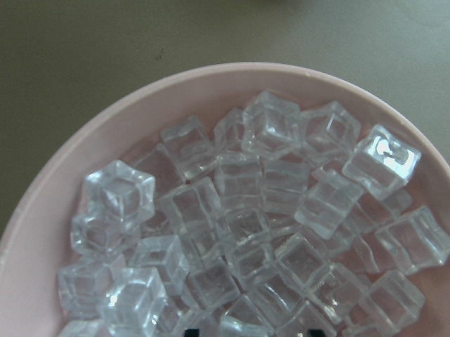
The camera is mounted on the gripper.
Operator: Tell me how wide the ice @ (x=382, y=164) is.
Robot: Close to 2.7 cm.
Operator: Distance of the ice @ (x=382, y=164) from the lens?
Robot: The camera is 14.6 cm from the ice @ (x=382, y=164).
